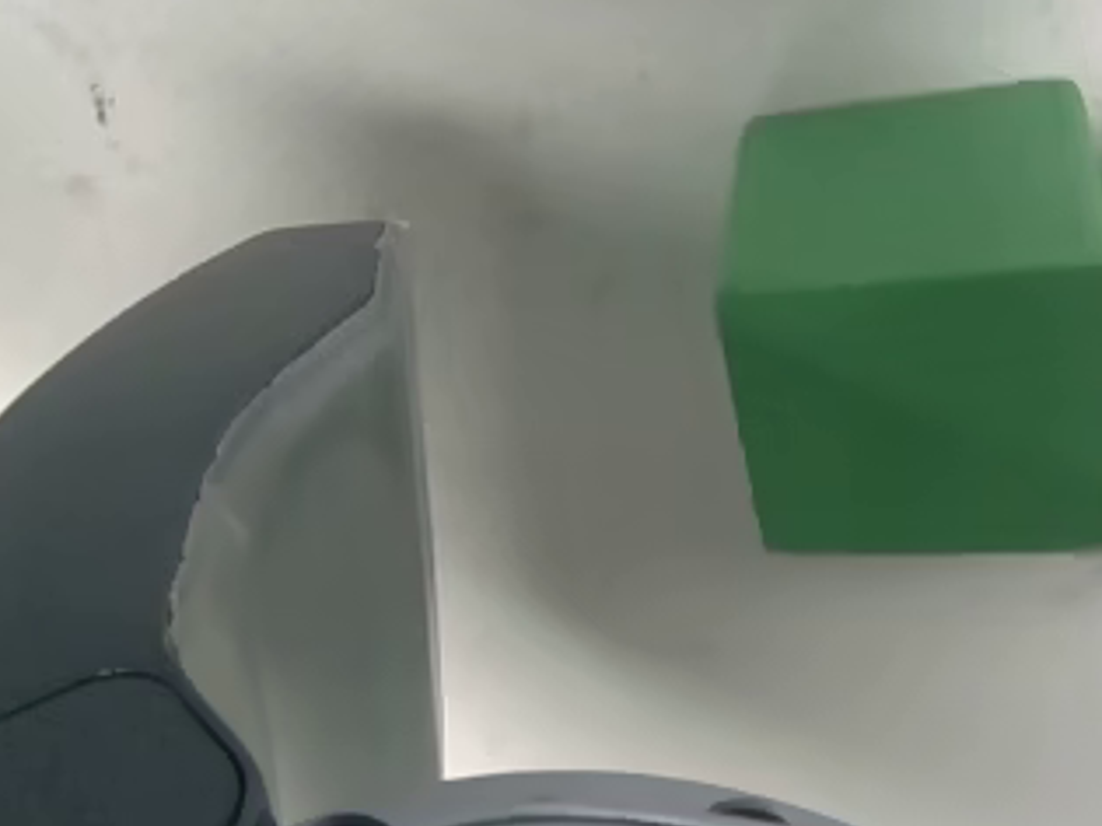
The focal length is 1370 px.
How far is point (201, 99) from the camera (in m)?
0.197
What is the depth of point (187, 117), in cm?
19.9
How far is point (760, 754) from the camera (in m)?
0.254
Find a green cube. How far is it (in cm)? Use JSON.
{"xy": [925, 316], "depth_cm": 14.0}
